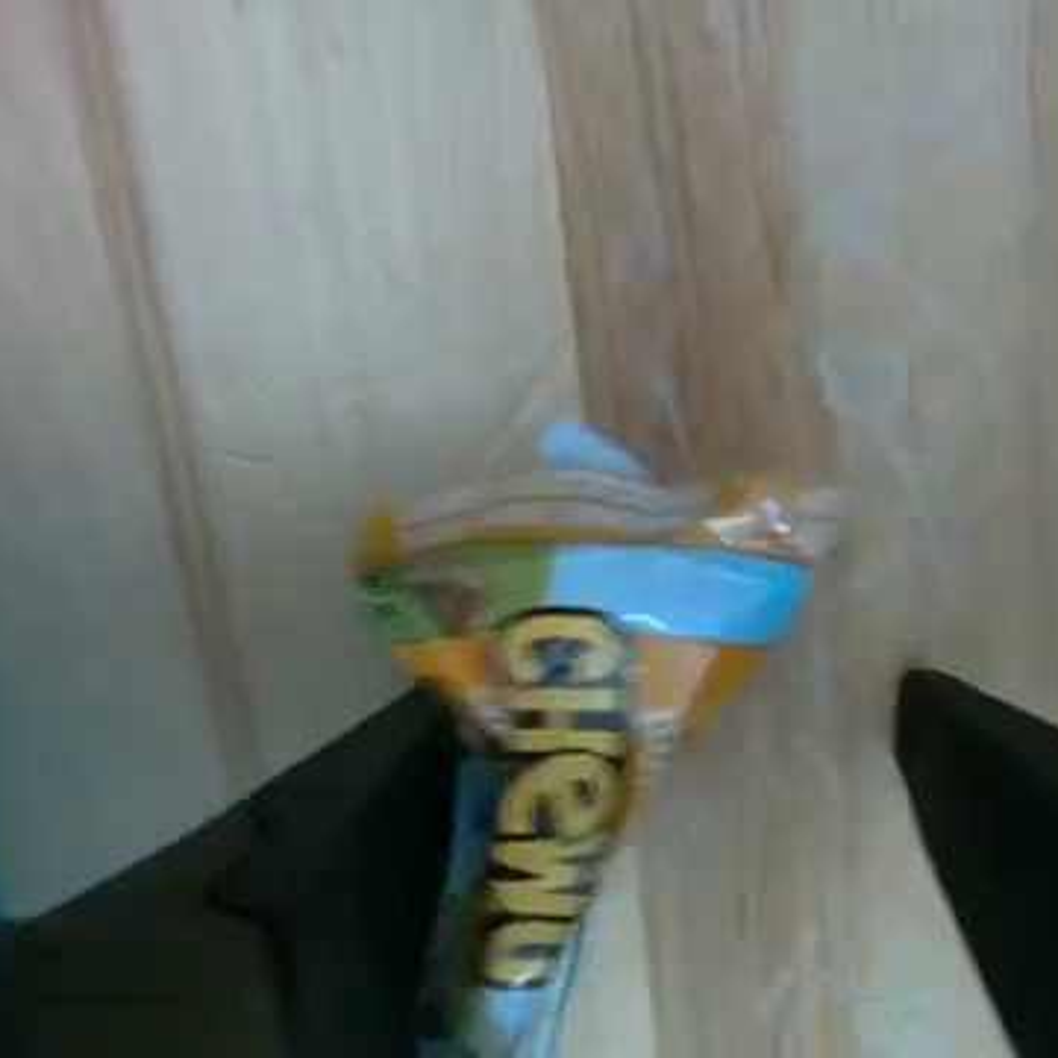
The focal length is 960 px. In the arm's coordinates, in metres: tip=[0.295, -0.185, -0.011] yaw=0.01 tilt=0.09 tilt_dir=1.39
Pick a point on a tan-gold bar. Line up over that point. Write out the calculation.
Tan-gold bar: pixel (565, 636)
Where the gripper would land: (675, 705)
Gap right in the image ≈ -0.013 m
Gap up in the image ≈ 0.016 m
Image right, in the arm's axes = (cos(yaw), sin(yaw)) = (cos(0.01), sin(0.01)) = (1.000, 0.010)
Image up, in the arm's axes = (-sin(yaw), cos(yaw)) = (-0.010, 1.000)
Move = gap right · image right + gap up · image up = -0.013 · (1.000, 0.010) + 0.016 · (-0.010, 1.000) = (-0.013, 0.016) m
Target = tip + move = (0.295, -0.185) + (-0.013, 0.016) = (0.282, -0.169) m
Length of the move = √((-0.013)² + 0.016²) = 0.021 m
Lined up before the move (within 0.02 m)? 0.021 ≥ 0.02, so no
